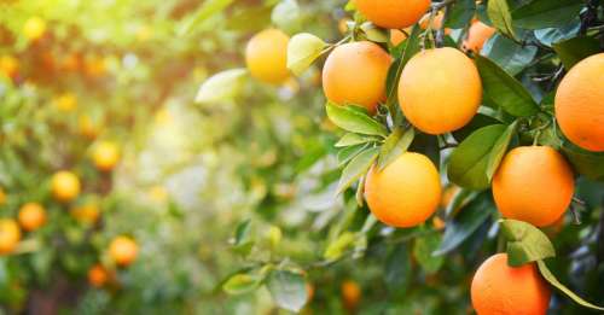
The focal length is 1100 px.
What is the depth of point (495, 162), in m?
0.966
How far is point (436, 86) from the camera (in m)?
0.940
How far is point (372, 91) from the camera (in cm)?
101.8
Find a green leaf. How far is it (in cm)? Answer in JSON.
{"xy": [401, 63], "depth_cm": 97.9}
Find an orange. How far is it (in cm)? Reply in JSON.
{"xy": [440, 91], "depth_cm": 93.9}
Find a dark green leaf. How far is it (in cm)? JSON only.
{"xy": [474, 158], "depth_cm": 100.8}
